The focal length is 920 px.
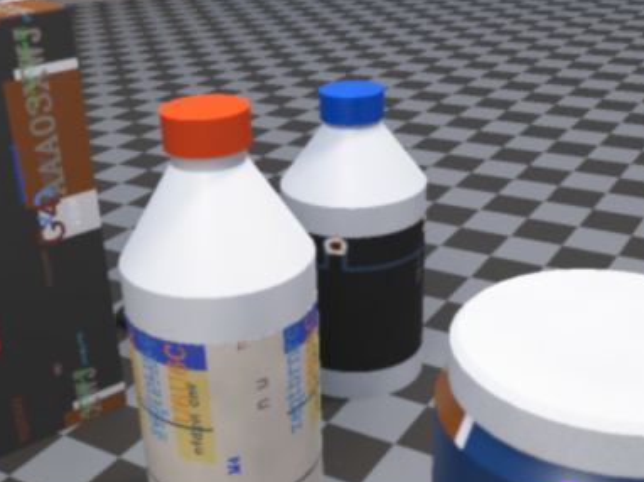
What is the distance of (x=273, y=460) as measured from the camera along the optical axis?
32.6 cm

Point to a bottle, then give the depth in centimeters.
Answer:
(361,243), 42.0 centimeters

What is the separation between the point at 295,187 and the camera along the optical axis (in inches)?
16.83

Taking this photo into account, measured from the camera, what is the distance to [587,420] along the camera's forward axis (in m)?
0.196

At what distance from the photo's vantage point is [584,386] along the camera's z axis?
0.679 feet

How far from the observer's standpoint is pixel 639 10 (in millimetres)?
1308

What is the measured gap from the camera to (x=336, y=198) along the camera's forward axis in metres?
0.415
